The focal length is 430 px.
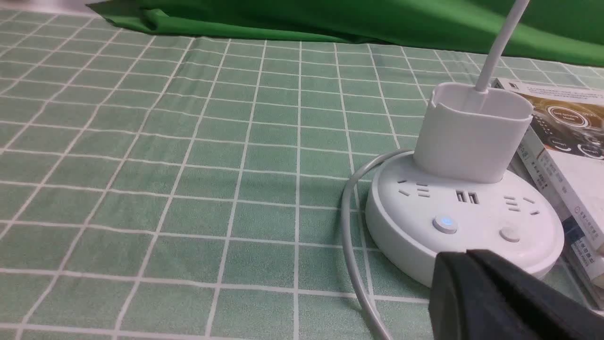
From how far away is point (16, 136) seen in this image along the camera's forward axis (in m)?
0.363

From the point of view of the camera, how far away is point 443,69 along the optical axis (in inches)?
22.47

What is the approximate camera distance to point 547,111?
41.0 cm

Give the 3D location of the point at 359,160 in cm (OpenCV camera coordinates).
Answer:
(5.0, -1.3, 38.5)

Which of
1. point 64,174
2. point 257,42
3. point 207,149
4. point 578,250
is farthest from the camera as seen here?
point 257,42

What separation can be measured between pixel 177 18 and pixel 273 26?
0.431 feet

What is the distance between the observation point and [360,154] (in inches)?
15.48

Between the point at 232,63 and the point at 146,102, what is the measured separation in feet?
0.445

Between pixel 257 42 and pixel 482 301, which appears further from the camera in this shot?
pixel 257 42

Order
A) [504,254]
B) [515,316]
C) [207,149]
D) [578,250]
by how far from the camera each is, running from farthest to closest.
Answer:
[207,149] → [578,250] → [504,254] → [515,316]

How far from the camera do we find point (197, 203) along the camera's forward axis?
0.319 meters

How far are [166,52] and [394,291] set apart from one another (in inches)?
16.22

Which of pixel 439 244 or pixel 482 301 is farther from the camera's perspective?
pixel 439 244

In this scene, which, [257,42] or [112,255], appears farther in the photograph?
[257,42]

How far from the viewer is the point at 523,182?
1.078 feet

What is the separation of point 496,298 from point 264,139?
32.0 cm

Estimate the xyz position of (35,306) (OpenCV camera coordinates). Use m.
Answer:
(-0.150, 0.073, 0.239)

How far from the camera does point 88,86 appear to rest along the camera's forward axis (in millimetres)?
442

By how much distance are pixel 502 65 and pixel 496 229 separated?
0.404 metres

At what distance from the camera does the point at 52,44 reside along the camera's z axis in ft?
1.689

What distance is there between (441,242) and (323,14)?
1.412 ft

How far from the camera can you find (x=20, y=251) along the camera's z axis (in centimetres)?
26.8

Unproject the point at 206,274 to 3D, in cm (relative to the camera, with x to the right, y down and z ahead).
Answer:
(-6.1, 6.2, 26.8)
